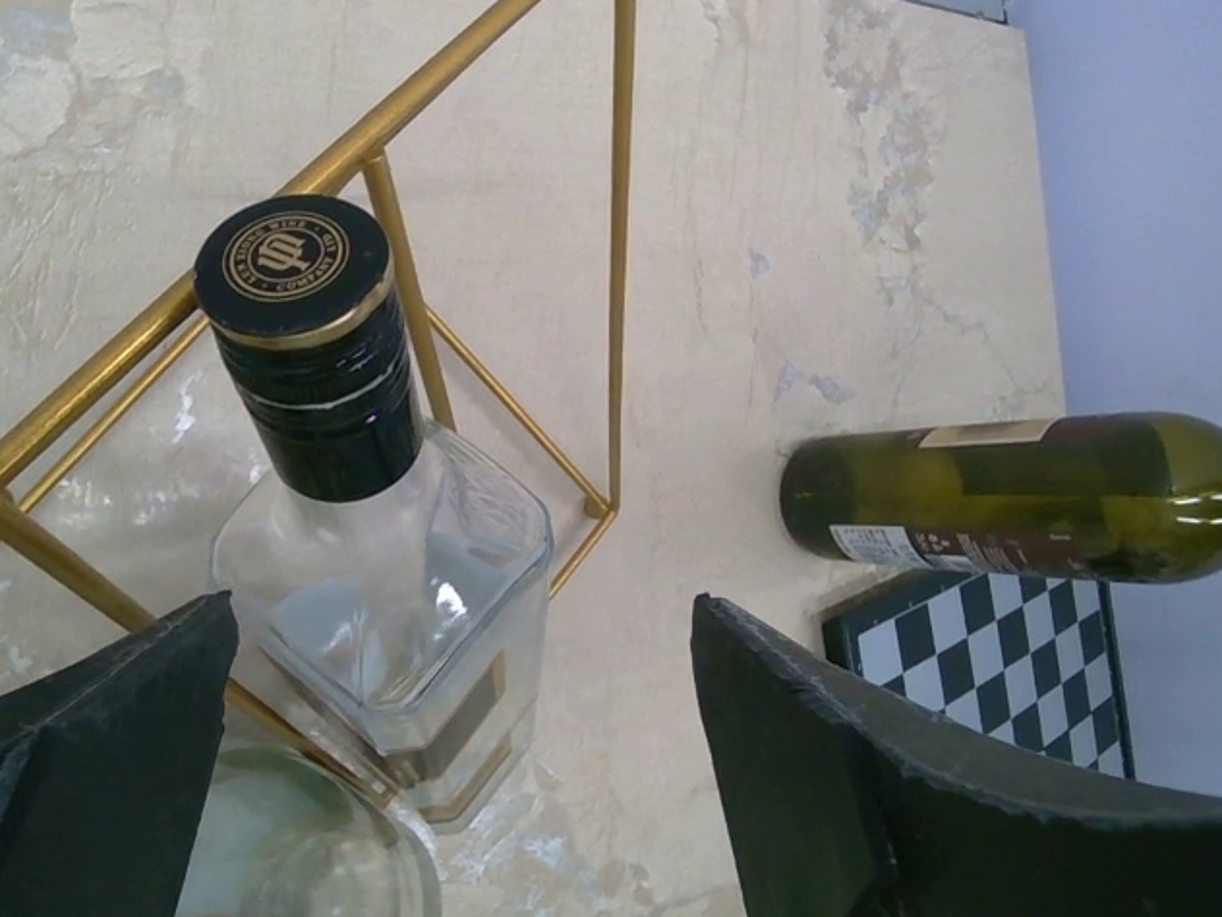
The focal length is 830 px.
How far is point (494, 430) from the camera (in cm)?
39.4
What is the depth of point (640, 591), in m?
0.437
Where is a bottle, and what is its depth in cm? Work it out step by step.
Location: (1099, 498)
Opposite edges: (1046, 420), (1046, 575)
Apparent span = 575 - 420 = 155 px
Real span: about 7.0 cm
Depth = focal length * real span / apparent span = 830 * 7.0 / 155 = 37.5 cm
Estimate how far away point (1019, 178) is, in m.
0.640
